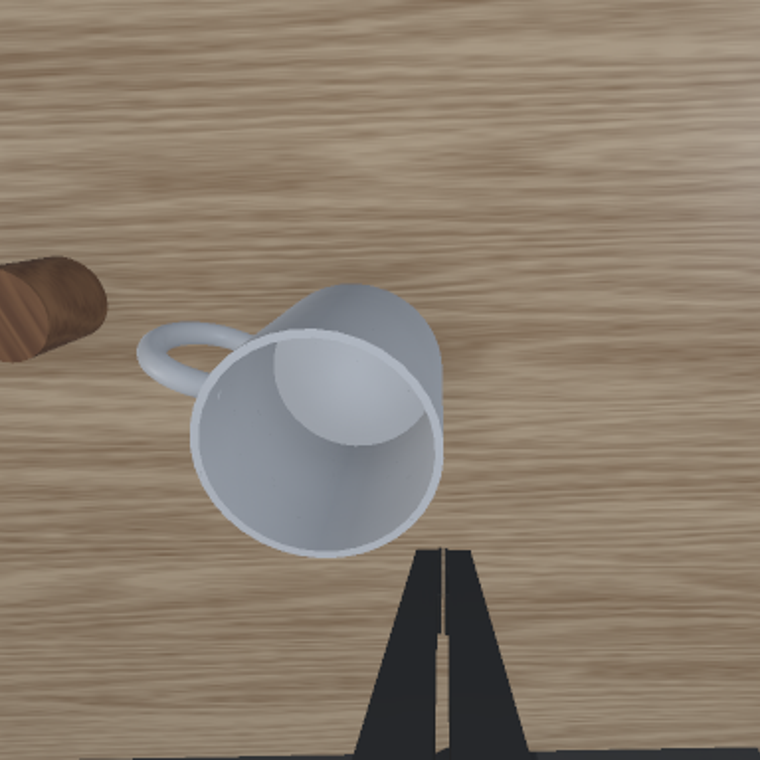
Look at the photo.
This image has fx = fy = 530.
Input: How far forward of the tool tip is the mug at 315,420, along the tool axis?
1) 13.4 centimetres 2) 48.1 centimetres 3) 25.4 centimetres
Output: 1
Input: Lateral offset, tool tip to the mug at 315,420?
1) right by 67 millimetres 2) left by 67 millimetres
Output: 2
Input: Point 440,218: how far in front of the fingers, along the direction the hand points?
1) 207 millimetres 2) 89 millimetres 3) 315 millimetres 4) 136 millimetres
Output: 4
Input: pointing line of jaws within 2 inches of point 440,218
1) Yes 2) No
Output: 2
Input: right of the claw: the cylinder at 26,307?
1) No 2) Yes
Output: 1
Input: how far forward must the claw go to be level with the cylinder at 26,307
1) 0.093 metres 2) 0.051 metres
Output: 1
